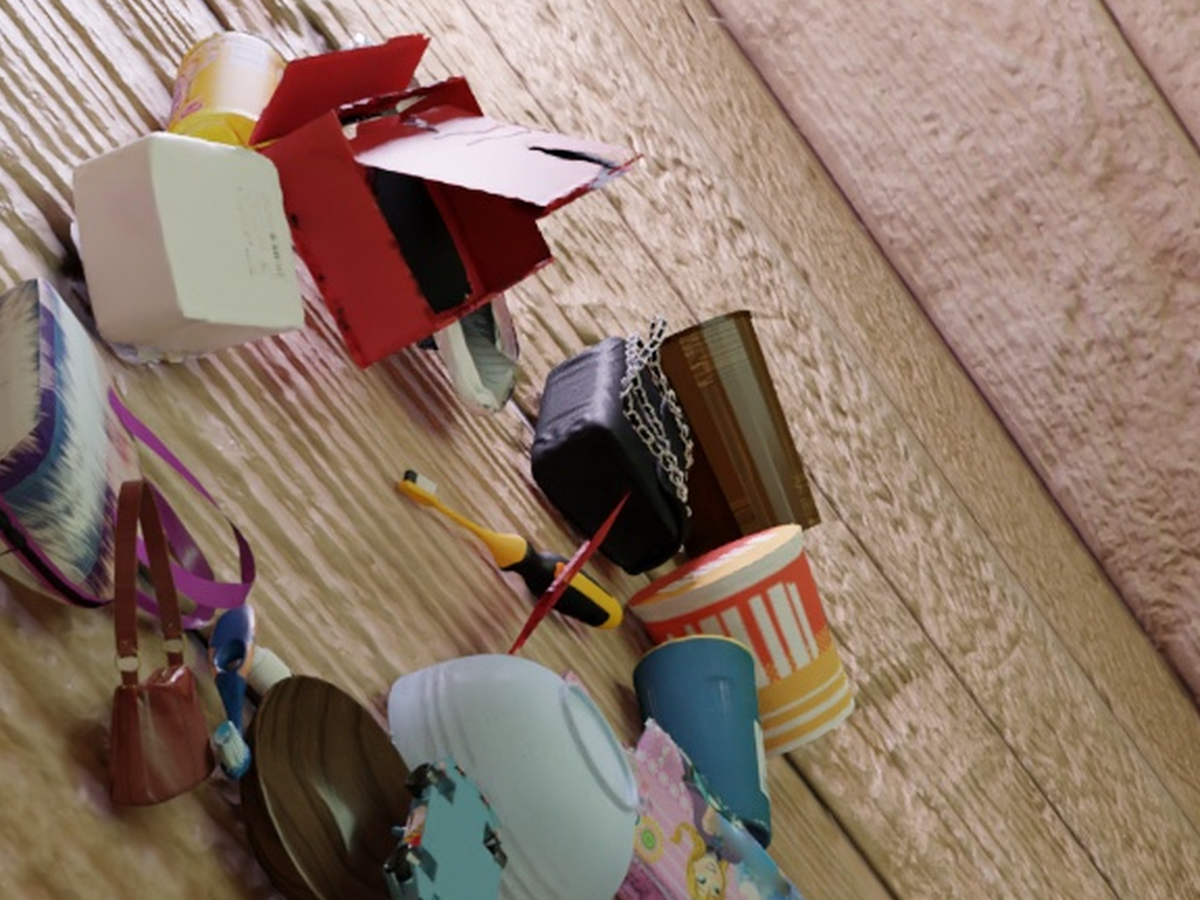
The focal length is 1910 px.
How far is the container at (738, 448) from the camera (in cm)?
143.8
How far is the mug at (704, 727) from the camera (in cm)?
115.4
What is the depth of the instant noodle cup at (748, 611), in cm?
126.6
